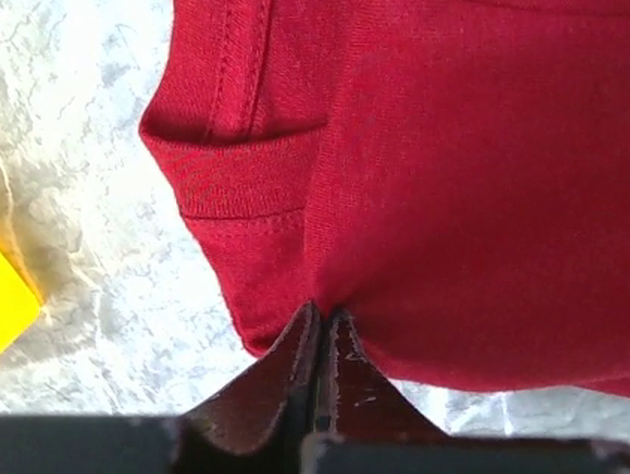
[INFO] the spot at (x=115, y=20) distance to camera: 14.4 centimeters
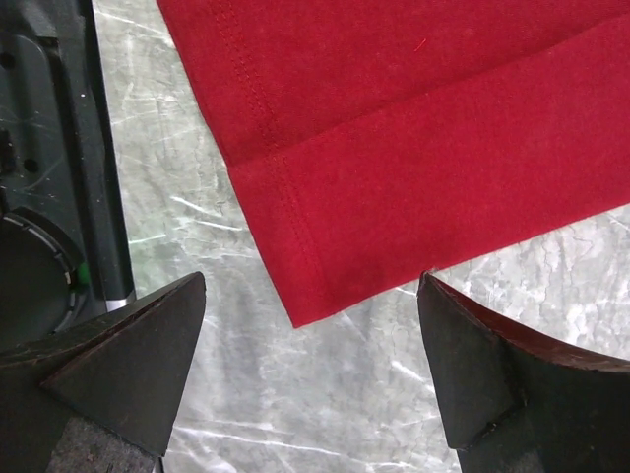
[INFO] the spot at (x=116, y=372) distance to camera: 8.7 centimeters
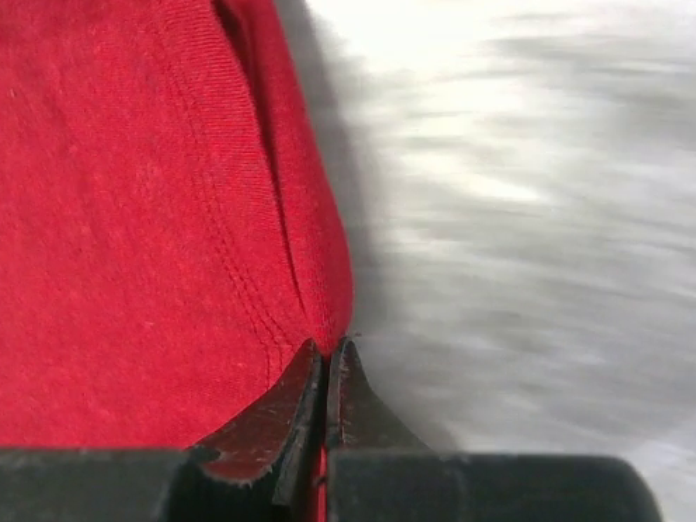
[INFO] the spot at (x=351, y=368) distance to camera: 11.8 centimeters
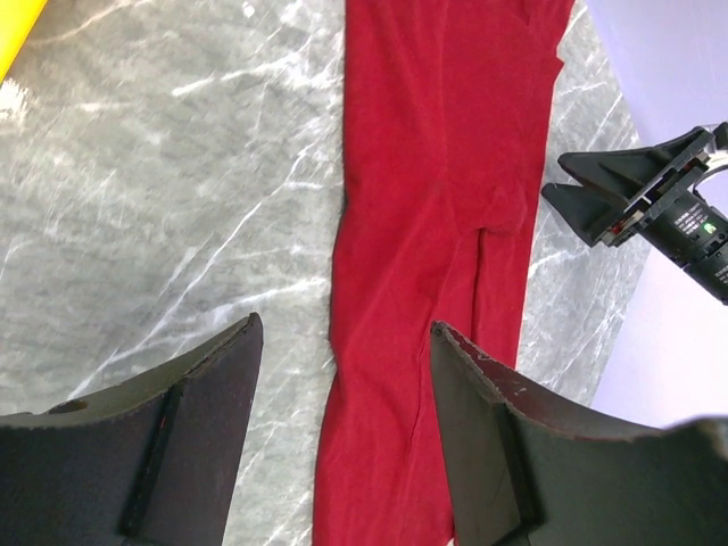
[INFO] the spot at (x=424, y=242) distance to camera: 37.1 centimeters
